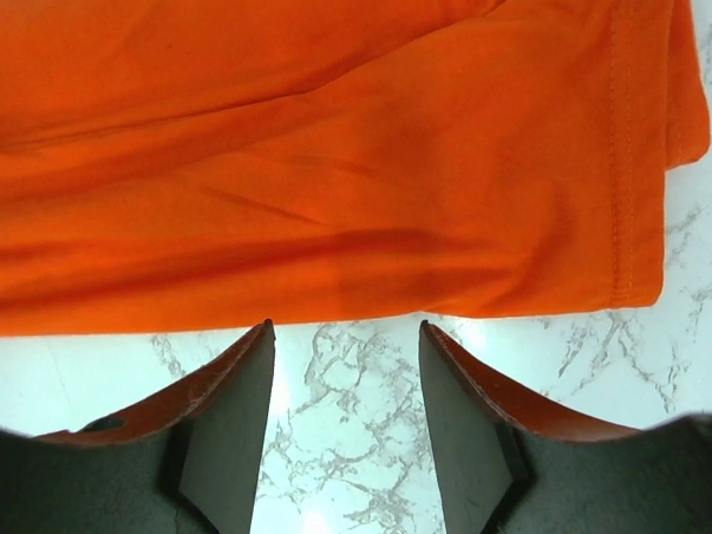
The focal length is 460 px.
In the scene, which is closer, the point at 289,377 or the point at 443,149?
the point at 443,149

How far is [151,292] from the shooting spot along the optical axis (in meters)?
0.207

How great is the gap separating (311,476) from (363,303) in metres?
0.099

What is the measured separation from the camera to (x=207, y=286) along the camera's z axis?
0.204m

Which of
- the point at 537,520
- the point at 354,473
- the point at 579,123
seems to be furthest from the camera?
the point at 354,473

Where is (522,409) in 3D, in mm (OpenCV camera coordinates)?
(29, 25, 81)

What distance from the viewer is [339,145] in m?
0.181

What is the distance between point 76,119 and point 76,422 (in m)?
0.151

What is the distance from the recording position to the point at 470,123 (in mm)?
178

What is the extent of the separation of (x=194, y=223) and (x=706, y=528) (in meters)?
0.181

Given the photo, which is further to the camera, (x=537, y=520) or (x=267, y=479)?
(x=267, y=479)

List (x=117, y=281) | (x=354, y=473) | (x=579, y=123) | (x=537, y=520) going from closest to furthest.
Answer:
(x=537, y=520) → (x=579, y=123) → (x=117, y=281) → (x=354, y=473)

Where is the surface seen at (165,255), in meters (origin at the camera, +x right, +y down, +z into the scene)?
(-0.085, -0.005, 0.204)

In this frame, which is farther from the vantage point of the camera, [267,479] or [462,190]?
[267,479]

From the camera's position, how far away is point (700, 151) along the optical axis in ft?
0.577

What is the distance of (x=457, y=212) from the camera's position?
0.189 meters

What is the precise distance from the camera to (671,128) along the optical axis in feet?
0.571

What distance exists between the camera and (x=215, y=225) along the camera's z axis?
0.187 m

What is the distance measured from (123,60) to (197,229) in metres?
0.075

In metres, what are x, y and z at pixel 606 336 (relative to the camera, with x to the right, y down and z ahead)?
(0.113, 0.031, 0.207)

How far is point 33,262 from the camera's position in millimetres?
209

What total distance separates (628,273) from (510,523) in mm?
153

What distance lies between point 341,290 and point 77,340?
0.449 feet
